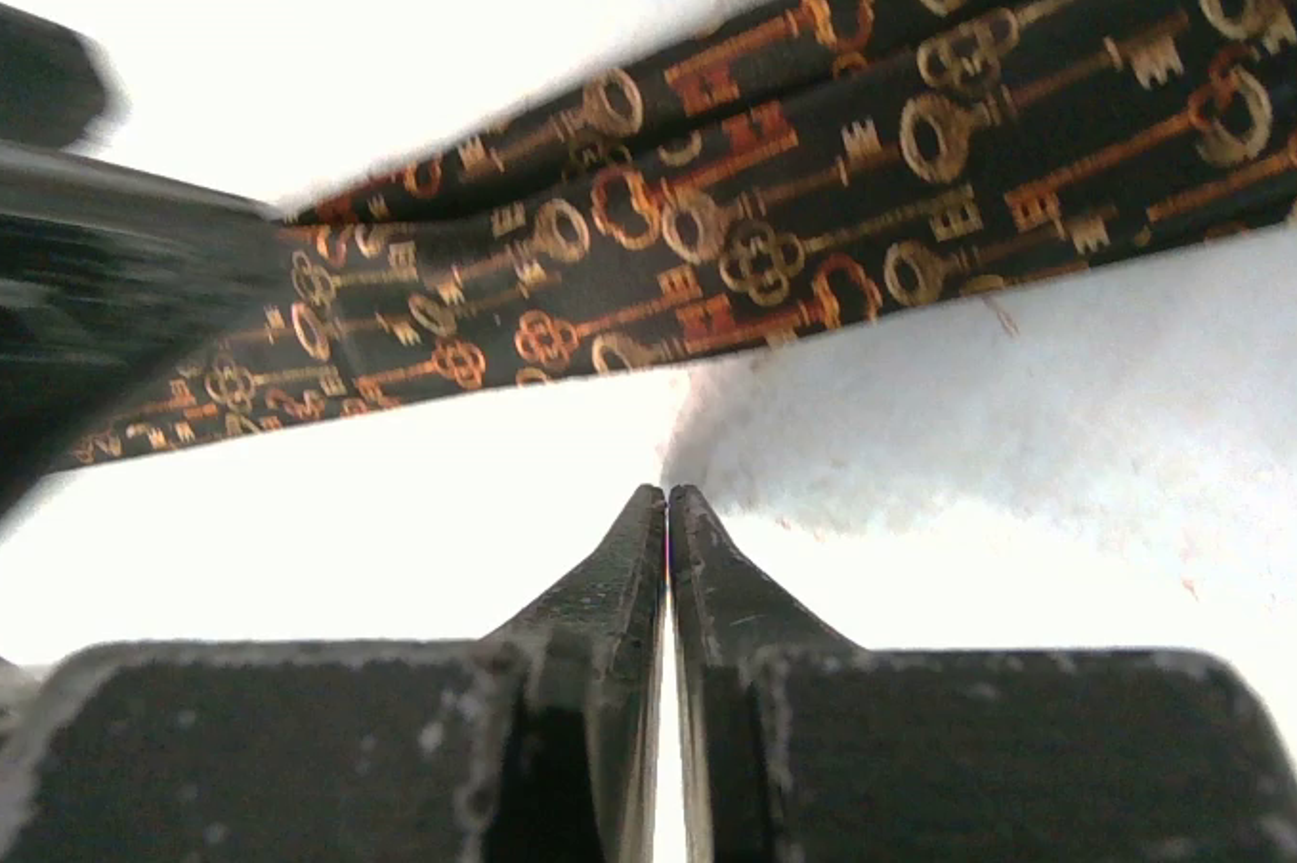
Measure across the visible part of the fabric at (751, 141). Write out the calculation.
Actual span ≈ 4.5 cm
Opposite edges: (724, 24), (797, 336)
Span in the image = √((797 - 724)² + (336 - 24)²) = 320 px
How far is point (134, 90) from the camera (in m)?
0.159
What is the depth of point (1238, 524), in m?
0.123
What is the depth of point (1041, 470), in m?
0.129
